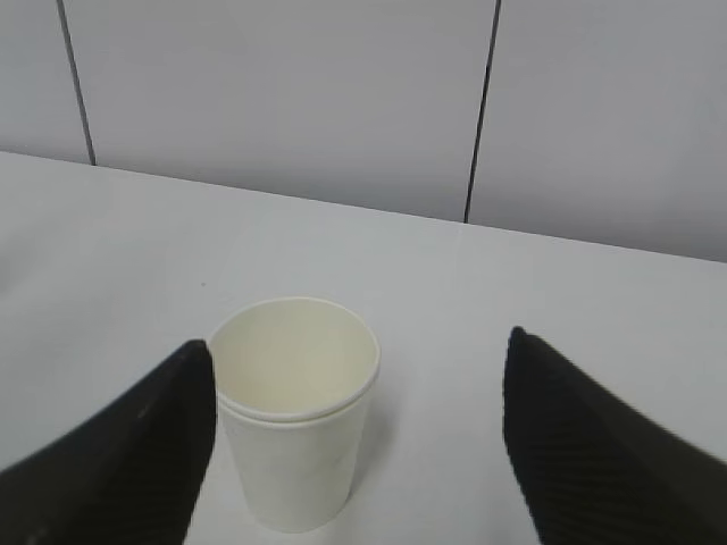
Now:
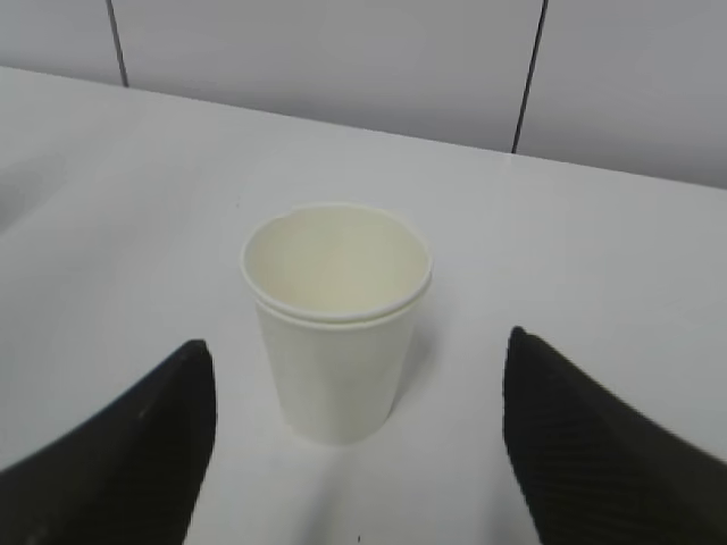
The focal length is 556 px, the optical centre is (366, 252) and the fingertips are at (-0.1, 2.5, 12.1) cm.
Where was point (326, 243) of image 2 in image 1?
[286, 337]
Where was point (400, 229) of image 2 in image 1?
[352, 323]
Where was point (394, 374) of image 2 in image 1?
[352, 459]
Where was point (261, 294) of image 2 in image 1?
[226, 400]
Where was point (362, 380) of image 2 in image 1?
[321, 470]
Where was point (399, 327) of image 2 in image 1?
[352, 418]
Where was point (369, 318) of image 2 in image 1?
[325, 414]
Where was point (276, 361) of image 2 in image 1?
[242, 457]
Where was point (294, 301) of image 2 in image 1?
[257, 401]
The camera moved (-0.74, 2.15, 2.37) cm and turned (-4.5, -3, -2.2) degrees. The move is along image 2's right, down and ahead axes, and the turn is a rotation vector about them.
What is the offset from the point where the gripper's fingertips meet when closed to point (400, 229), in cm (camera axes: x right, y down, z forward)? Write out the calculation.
Same point in image 1: (352, 323)
Lens distortion: small
Corrected for the turn = (352, 323) rotated by (4.5, 3, 2.2) degrees = (379, 279)
Shift in y = 279 - 229 = 50 px
Pixels from centre = 279 - 252 = 27 px
Depth = (focal length × move down - pixels from centre × move ahead) / shift = (556 × 2.15 - 27 × 2.37) / 50 = (1195.4 - 63.99) / 50 = 1131.41 / 50 = 22.6 cm
Right of the camera = (x - centre x) × depth / focal length = (400 - 366) × 22.6 / 556 = 1.4 cm
Down from the camera = (y - centre y) × depth / focal length = (229 - 252) × 22.6 / 556 = -0.9 cm
From the fingertips = (right, down, depth) - fingertips = (1.4, -0.9, 22.6) - (-0.1, 2.5, 12.1) = (1.5, -3.4, 10.5) cm
Would closing now pinch that exact spot? no
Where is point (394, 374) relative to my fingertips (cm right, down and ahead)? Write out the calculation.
Same point in image 1: (352, 459)
Lens distortion: small
Corrected for the turn = (352, 459) rotated by (4.5, 3, 2.2) degrees = (374, 410)
Shift in y = 410 - 374 = 36 px
Pixels from centre = 410 - 252 = 158 px
Depth = (focal length × move down - pixels from centre × move ahead) / shift = (556 × 2.15 - 158 × 2.37) / 36 = (1195.4 - 374.46) / 36 = 820.94 / 36 = 22.8 cm
Right of the camera = (x - centre x) × depth / focal length = (394 - 366) × 22.8 / 556 = 1.1 cm
Down from the camera = (y - centre y) × depth / focal length = (374 - 252) × 22.8 / 556 = 5.0 cm
From the fingertips = (right, down, depth) - fingertips = (1.1, 5.0, 22.8) - (-0.1, 2.5, 12.1) = (1.2, 2.5, 10.7) cm
Would closing now pinch that exact spot? no
